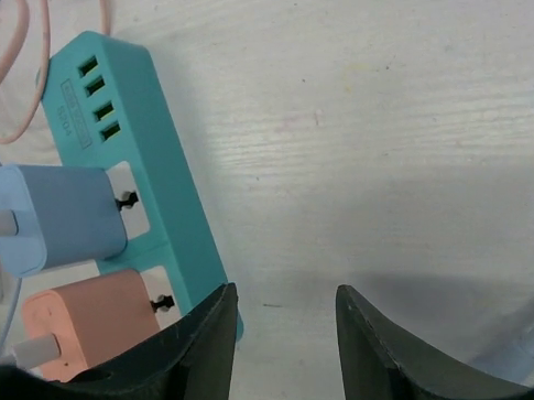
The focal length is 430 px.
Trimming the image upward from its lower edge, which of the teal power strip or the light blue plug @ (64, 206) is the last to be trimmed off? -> The teal power strip.
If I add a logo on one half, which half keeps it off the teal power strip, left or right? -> Right.
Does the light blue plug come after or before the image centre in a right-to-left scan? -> After.
